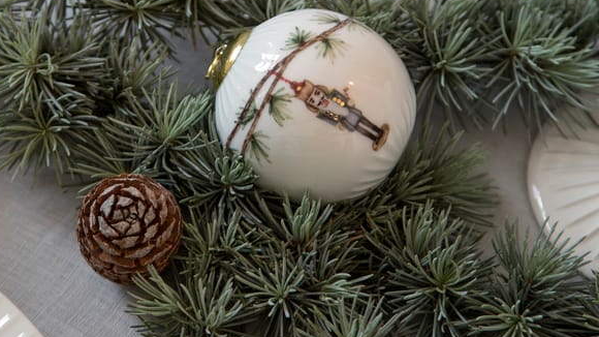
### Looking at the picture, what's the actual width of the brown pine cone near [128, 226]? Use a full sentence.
A grasp on the brown pine cone near [128, 226] requires a jaw opening of about 3 centimeters.

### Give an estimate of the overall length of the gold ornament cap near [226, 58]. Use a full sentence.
Physically, the gold ornament cap near [226, 58] is about 2 centimeters in length.

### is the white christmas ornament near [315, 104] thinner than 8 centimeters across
Yes

